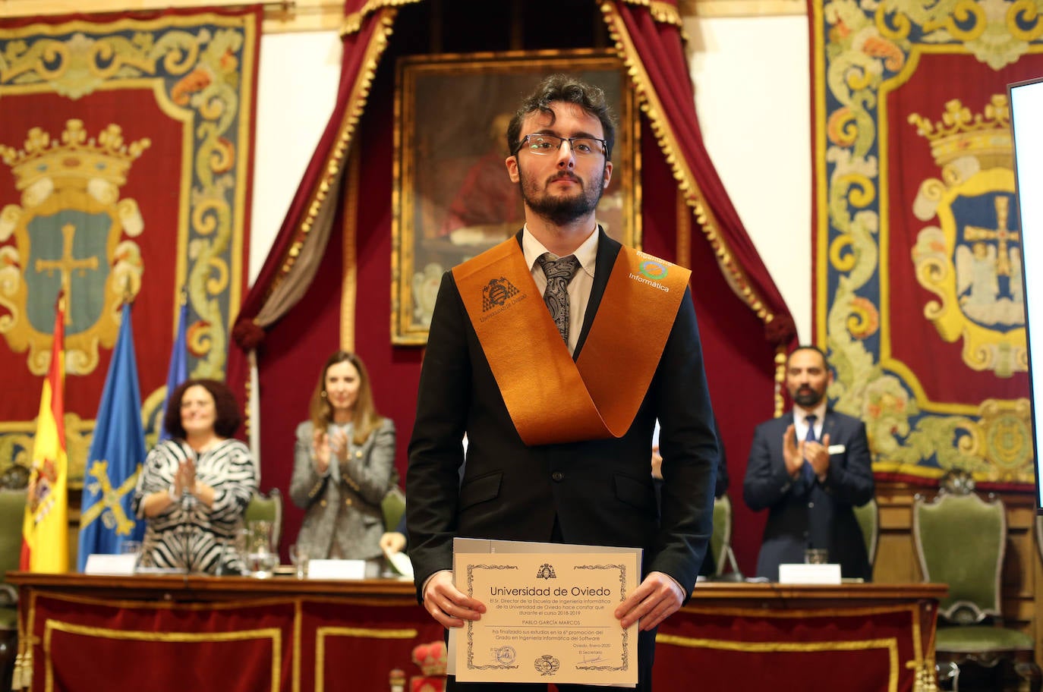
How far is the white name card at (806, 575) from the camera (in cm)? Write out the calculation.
Edge pixels: (778, 574), (841, 574)
Real size ≈ 21.4 cm
Size in pixels = 841 - 778 = 63 px
Focal length ≈ 1100 px
Depth = focal length × real size / size in pixels = 1100 × 21.4 / 63 = 373.7 cm
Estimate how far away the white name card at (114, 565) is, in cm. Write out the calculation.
Edge pixels: (85, 564), (136, 564)
Real size ≈ 19.0 cm
Size in pixels = 136 - 85 = 51 px
Depth = focal length × real size / size in pixels = 1100 × 19.0 / 51 = 409.8 cm
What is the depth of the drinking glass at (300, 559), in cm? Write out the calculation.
Edge pixels: (294, 544), (305, 577)
Real size ≈ 13.1 cm
Size in pixels = √((305 - 294)² + (577 - 544)²) = 35 px
Depth = focal length × real size / size in pixels = 1100 × 13.1 / 35 = 411.7 cm
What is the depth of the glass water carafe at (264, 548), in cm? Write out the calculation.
Edge pixels: (263, 519), (262, 578)
Real size ≈ 22.1 cm
Size in pixels = √((263 - 262)² + (578 - 519)²) = 59 px
Depth = focal length × real size / size in pixels = 1100 × 22.1 / 59 = 412.0 cm
